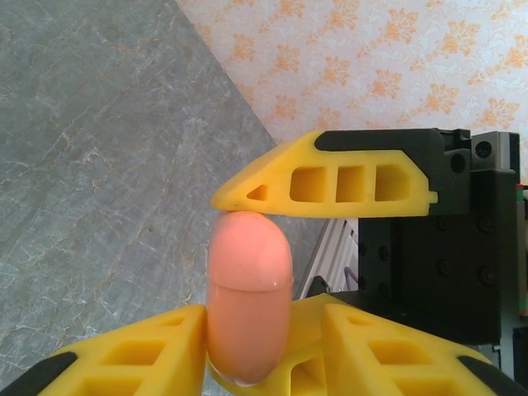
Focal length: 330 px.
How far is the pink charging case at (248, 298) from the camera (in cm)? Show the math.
Actual size ≈ 2.0 cm
Endpoints: (207, 297), (291, 300)
Apparent size = √((291 − 207)² + (300 − 297)²) = 84 px
Depth = focal length × actual size / apparent size = 330 × 2.0 / 84 = 7.9 cm
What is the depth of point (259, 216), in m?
0.085
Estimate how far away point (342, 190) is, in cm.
10.2
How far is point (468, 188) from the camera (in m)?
0.100
